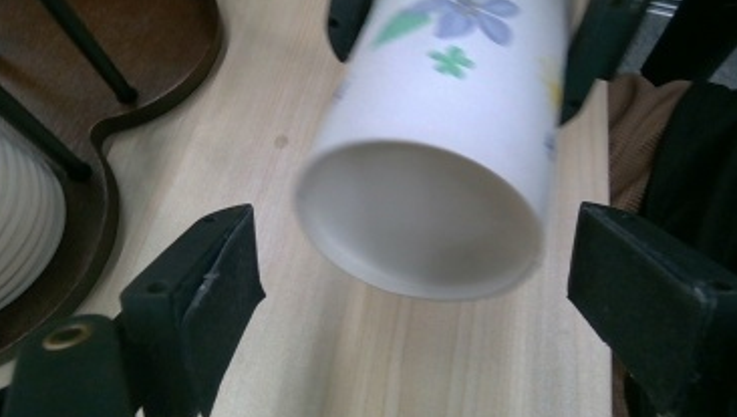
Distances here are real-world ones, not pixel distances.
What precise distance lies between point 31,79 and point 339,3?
5.60 inches

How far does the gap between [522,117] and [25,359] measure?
0.088 metres

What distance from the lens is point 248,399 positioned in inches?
6.12

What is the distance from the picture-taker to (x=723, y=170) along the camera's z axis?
250 mm

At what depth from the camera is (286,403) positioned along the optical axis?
0.512 ft

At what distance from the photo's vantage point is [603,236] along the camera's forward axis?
8.3 centimetres

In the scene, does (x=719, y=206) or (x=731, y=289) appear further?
(x=719, y=206)

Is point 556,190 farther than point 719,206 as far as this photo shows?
No

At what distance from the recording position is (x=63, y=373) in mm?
55

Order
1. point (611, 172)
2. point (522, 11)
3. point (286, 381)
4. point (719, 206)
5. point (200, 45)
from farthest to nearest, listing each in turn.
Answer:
point (611, 172) → point (719, 206) → point (200, 45) → point (286, 381) → point (522, 11)

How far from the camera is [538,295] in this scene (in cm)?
17.9

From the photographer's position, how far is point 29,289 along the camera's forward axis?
0.497 ft

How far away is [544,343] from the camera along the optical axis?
0.172 m

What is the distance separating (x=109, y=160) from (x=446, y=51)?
158 mm

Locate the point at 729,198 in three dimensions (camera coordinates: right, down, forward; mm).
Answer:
(206, -6, 245)

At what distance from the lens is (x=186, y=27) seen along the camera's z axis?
7.88 inches

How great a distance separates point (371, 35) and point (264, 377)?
122 millimetres

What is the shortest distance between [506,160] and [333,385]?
115 mm

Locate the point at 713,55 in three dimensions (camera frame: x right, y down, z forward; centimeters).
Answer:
(31.0, -13.8, 38.4)

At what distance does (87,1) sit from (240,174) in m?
0.111

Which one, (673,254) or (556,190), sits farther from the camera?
(556,190)

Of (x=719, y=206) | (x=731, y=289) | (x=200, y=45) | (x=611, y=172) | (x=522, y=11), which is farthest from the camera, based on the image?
(x=611, y=172)

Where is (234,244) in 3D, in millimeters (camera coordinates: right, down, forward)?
(-25, 7, 83)
